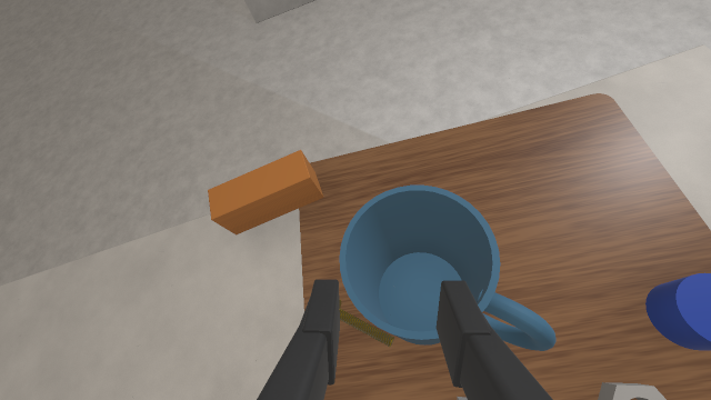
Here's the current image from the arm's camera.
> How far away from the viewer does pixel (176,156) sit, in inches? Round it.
55 in
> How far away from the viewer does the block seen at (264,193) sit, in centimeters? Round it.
26 cm
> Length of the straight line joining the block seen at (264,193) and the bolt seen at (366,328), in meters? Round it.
0.14 m
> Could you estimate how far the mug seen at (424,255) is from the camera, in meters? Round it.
0.24 m
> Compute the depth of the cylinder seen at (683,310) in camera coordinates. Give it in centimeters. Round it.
17 cm
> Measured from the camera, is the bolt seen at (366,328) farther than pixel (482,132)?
No
